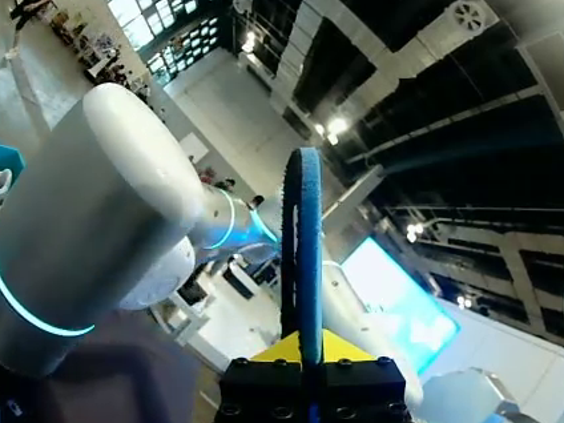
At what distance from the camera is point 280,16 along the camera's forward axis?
5453 millimetres

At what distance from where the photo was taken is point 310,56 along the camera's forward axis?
5.794m

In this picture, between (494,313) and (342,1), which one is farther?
(494,313)

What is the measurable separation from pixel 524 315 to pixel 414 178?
4.412 meters

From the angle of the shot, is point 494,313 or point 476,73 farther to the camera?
point 494,313

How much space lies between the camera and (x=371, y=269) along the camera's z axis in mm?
1891

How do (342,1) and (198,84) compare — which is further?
(198,84)

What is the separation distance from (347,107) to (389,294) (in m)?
5.154

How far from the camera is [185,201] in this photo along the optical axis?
12.3 centimetres

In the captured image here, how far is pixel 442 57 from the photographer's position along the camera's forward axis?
3213 mm

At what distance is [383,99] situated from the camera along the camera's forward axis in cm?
489.1

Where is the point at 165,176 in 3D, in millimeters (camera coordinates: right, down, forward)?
(-48, -15, 109)

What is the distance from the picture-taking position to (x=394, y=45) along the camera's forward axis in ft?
12.462

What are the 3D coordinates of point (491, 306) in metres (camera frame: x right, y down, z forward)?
(5.298, 2.423, 5.428)

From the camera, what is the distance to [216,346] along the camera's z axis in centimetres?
252.8

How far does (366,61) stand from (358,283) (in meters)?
4.457

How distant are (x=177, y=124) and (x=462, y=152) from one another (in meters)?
7.027
